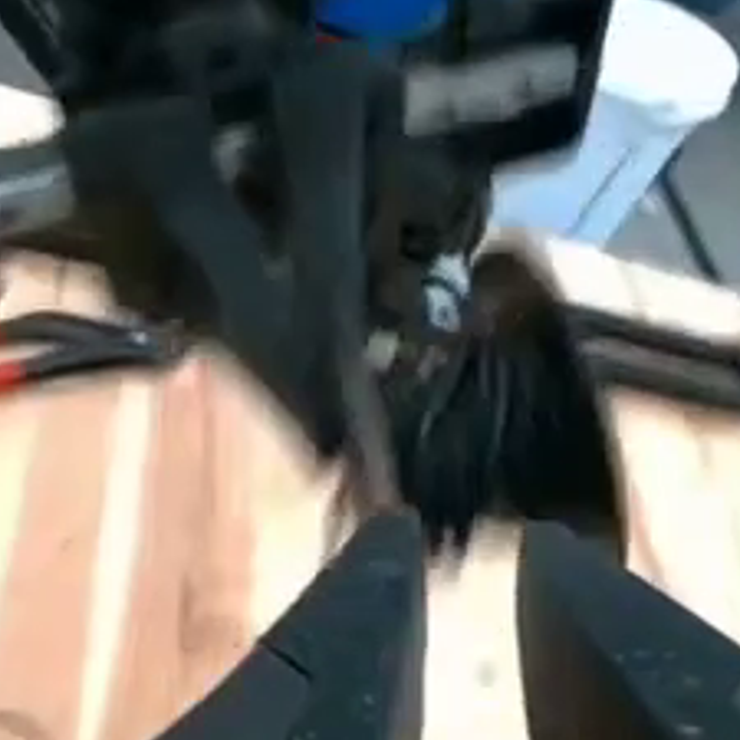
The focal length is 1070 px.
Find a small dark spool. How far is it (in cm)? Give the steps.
Location: (504, 439)
Edge pixels: (391, 431), (599, 397)
Size in the image = √((599 − 391)² + (431 − 397)²) = 211 px
Physical size ≈ 3.4 cm
Depth = focal length × physical size / size in the image = 1070 × 3.4 / 211 = 17.2 cm
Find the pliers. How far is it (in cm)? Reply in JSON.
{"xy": [87, 343], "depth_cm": 63.6}
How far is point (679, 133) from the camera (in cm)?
191.2
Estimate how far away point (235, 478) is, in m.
0.62
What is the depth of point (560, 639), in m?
0.09
